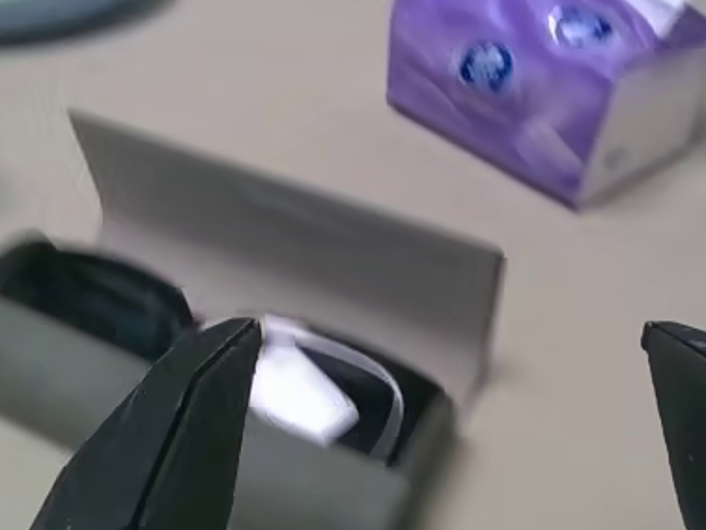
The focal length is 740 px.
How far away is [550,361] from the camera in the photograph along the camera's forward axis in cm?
24.5

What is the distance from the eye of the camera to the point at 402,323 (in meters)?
0.25

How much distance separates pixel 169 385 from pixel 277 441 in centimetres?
8.7

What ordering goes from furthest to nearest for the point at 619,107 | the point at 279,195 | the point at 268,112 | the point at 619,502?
the point at 268,112 → the point at 619,107 → the point at 279,195 → the point at 619,502

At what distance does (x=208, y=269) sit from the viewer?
0.887 feet

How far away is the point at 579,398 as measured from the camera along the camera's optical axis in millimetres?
233

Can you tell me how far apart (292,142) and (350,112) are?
43 mm

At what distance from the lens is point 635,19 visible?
302mm

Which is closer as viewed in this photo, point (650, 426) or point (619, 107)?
point (650, 426)

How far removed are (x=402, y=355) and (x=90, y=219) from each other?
0.14 meters

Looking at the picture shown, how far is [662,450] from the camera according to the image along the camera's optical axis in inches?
8.56

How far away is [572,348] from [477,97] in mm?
130

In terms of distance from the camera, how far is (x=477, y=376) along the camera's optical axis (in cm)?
23.9

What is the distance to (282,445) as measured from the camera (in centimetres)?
18.1

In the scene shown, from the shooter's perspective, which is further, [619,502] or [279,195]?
[279,195]

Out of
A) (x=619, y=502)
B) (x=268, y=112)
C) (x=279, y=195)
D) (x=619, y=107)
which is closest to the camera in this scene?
(x=619, y=502)

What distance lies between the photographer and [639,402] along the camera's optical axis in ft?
0.77

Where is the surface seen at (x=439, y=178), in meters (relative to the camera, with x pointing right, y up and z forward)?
(0.039, 0.039, 0.332)

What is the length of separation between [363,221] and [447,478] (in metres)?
0.08

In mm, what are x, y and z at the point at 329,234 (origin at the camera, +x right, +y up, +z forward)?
(-7, 10, 242)

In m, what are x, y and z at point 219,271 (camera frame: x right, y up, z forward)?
(-0.048, -0.003, 0.270)

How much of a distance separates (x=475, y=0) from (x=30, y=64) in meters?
0.24
